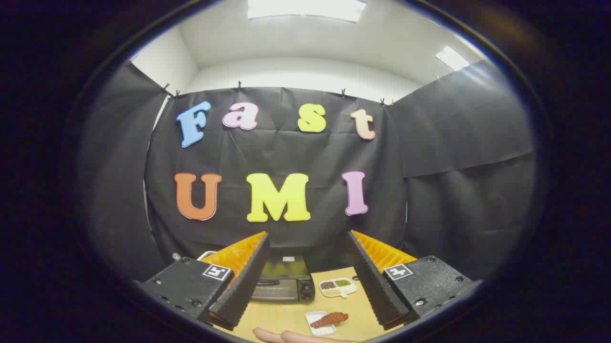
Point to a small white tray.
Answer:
(324,329)

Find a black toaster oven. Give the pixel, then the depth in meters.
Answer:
(285, 282), 0.369 meters

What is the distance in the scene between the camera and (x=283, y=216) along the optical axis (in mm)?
786

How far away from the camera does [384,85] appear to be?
141.0 cm

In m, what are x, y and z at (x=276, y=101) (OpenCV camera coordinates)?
(-0.233, -0.589, 0.945)

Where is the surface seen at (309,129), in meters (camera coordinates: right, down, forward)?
(-0.005, -0.332, 0.952)

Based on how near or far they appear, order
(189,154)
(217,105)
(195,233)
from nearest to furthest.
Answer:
1. (195,233)
2. (189,154)
3. (217,105)

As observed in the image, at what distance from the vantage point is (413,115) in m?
0.877

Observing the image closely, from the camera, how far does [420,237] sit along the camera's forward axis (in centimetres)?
71.0

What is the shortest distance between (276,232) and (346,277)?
0.477 meters

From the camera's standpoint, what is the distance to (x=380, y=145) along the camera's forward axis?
1009mm

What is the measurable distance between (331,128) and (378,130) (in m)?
0.385

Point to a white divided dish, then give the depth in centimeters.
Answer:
(339, 287), 50.7 centimeters

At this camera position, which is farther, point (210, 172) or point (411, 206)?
point (411, 206)

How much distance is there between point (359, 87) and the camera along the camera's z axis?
128.3 cm

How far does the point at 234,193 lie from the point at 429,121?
4.337 feet

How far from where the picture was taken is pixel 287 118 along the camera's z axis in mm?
935

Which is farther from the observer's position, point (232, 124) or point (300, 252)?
point (232, 124)

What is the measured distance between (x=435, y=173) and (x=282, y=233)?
3.205ft

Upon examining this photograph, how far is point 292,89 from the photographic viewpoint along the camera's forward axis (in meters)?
1.002

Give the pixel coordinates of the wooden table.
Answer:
(281,317)
